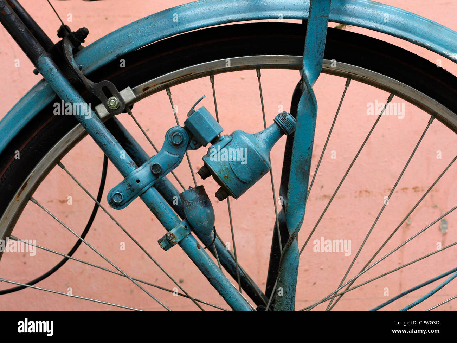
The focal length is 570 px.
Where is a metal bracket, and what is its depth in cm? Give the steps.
Position in the image: (167, 156)
Edges: (110, 205), (211, 116)
Span in pixels = √((211 - 110)² + (205 - 116)²) = 135 px
Real span ≈ 12.0 cm
Depth = focal length · real span / span in pixels = 570 · 12.0 / 135 = 50.7 cm
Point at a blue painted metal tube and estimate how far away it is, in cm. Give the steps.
Position in the image: (150, 194)
Edges: (38, 59), (243, 309)
Span in pixels = √((243 - 38)² + (309 - 59)²) = 323 px
Real span ≈ 29.0 cm
Depth = focal length · real span / span in pixels = 570 · 29.0 / 323 = 51.2 cm
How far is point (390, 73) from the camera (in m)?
0.533
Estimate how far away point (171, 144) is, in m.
0.509
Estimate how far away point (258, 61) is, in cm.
53.1
